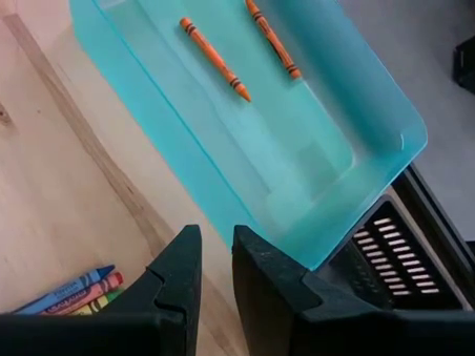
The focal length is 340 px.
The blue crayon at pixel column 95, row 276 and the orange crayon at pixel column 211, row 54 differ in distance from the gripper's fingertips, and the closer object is the blue crayon.
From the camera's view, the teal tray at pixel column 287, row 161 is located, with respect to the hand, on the right.
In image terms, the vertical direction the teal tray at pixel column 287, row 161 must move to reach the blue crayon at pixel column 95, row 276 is down.
